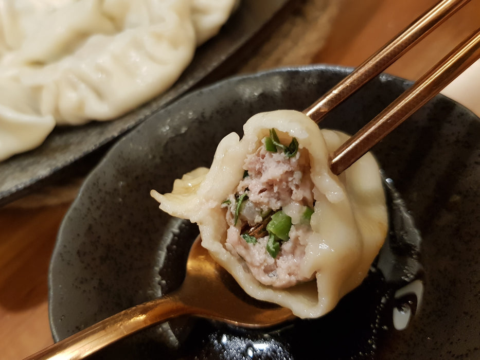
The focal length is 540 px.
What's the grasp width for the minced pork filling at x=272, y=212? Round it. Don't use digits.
Two centimetres
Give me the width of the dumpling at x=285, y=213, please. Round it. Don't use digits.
Four centimetres
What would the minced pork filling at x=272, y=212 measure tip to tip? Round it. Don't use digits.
Four centimetres
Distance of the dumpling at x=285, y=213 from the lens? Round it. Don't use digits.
Thirteen centimetres
